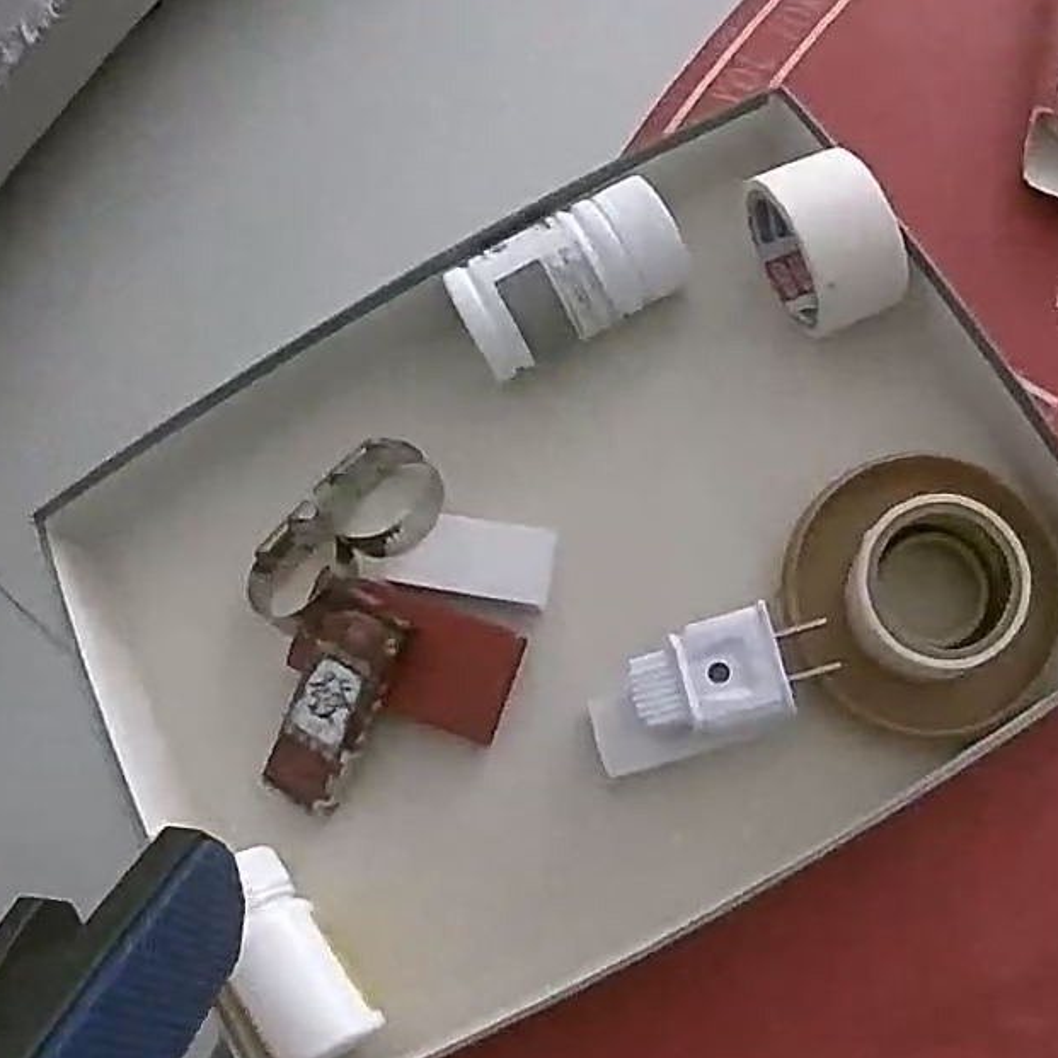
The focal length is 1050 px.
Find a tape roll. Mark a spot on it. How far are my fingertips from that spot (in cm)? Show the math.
Where the fingertips would meet: at (680, 826), depth: about 12.9 cm
Tape roll: at (827, 235), depth: about 28.4 cm
Forward = object depth - fingertip depth = 28.4 - 12.9 = 15.5 cm
Right of the fingertips: about 4.3 cm
Down from the fingertips: about -12.1 cm
Straight-line distance = sqrt(forward^2 + right^2 + down^2) = sqrt(15.5^2 + 4.3^2 + (-12.1)^2) = 20.1 cm
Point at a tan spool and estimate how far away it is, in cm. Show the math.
Pixel: (968, 706)
Opposite edges: (894, 731), (949, 457)
Size in pixels = sqrt((949 - 894)^2 + (731 - 457)^2) = 279 px
Real size: about 8.1 cm
Distance from the camera = focal length * real size / size in pixels = 1050 * 8.1 / 279 = 30.5 cm
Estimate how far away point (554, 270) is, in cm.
30.0
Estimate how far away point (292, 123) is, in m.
0.907
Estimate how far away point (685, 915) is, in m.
0.285
